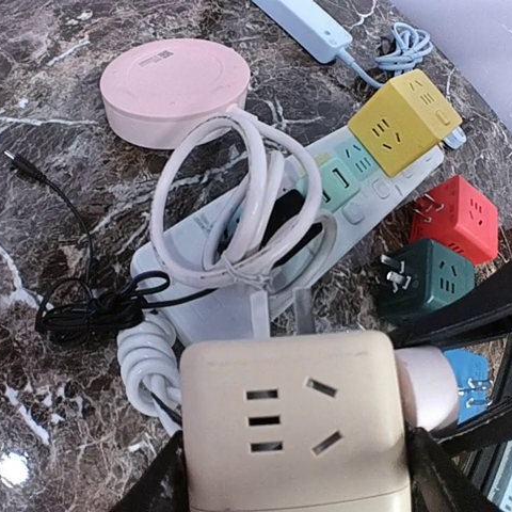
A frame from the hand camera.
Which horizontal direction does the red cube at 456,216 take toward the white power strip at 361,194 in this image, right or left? left
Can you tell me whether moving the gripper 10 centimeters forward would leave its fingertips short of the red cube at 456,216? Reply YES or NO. YES
